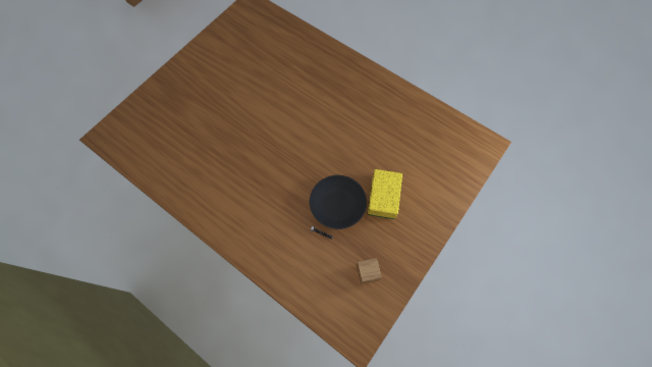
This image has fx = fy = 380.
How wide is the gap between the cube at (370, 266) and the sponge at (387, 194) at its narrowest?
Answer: 99mm.
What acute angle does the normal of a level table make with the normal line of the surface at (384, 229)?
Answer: 0 deg.
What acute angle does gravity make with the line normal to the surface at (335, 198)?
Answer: 0 deg.
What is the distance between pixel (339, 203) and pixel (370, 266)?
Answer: 161mm.
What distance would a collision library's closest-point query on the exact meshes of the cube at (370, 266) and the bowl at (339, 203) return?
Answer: 76mm.
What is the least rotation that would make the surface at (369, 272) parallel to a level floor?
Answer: 0 deg.
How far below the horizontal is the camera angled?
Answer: 68 deg.
